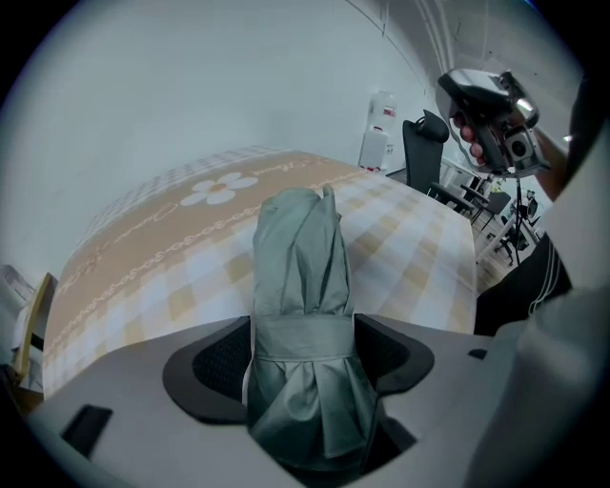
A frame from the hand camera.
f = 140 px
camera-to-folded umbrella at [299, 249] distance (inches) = 3
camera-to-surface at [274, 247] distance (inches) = 4
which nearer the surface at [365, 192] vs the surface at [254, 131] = surface at [365, 192]
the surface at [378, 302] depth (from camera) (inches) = 5
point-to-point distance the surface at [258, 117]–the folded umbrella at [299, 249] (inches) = 38
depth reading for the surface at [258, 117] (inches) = 25
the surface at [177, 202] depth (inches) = 10
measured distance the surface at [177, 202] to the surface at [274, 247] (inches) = 13
